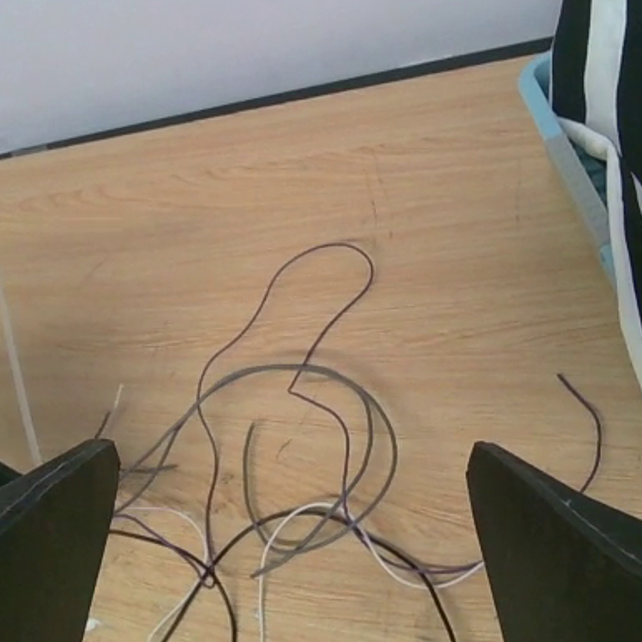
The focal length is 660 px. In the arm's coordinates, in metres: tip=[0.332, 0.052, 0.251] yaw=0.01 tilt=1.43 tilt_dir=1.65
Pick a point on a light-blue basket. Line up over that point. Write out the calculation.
Light-blue basket: at (582, 173)
Going straight down, the gripper lands at: (486, 630)
Gap right in the image ≈ 0.094 m
Gap up in the image ≈ 0.204 m
Image right, in the arm's axes = (cos(yaw), sin(yaw)) = (cos(0.01), sin(0.01)) = (1.000, 0.010)
Image up, in the arm's axes = (-sin(yaw), cos(yaw)) = (-0.010, 1.000)
Move = gap right × image right + gap up × image up = 0.094 × (1.000, 0.010) + 0.204 × (-0.010, 1.000) = (0.092, 0.205) m
New position = tip + move = (0.332, 0.052) + (0.092, 0.205) = (0.424, 0.257) m
Length of the move = √(0.092² + 0.205²) = 0.225 m
Lined up before the move (within 0.02 m)? 0.225 ≥ 0.02, so no
